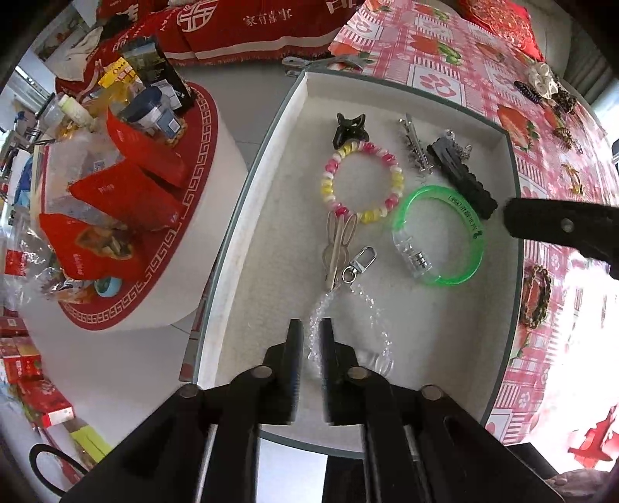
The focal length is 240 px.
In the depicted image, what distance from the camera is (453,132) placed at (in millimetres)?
177

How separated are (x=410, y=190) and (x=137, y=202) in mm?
371

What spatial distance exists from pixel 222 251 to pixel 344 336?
98 mm

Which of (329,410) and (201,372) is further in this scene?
(201,372)

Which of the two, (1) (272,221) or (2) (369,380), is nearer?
(2) (369,380)

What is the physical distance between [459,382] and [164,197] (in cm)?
47.0

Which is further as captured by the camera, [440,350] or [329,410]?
[440,350]

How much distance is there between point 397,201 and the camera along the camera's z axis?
6.51 inches

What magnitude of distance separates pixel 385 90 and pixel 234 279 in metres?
0.208

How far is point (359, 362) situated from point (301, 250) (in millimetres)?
89

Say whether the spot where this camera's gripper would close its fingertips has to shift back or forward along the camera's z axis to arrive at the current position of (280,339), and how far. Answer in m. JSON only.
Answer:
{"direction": "forward", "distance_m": 0.031}

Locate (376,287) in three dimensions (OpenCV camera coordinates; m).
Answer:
(0.045, 0.016, 0.162)

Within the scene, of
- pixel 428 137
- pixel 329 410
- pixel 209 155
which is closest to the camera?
pixel 329 410

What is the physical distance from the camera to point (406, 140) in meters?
0.179

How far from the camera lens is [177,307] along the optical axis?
1.765 feet

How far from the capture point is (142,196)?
29.2cm

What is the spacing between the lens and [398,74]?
0.666 feet

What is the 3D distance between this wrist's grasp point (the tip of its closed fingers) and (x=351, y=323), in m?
0.039

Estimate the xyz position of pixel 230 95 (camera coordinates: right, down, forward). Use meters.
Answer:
(-0.378, -0.779, 0.855)

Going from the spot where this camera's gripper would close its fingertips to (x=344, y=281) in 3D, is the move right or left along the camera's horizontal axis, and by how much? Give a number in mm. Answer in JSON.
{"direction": "right", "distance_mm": 22}

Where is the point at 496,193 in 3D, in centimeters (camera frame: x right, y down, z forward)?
(17.1, -6.6, 16.6)

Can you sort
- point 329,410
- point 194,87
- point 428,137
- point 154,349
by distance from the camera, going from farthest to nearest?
point 154,349, point 194,87, point 428,137, point 329,410

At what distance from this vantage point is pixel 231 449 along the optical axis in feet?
0.142

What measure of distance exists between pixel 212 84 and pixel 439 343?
1.346 meters

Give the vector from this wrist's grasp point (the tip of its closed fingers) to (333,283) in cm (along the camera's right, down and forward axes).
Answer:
(1.5, -2.2, 3.1)

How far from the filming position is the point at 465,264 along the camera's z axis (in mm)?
158

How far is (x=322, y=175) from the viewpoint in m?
0.177
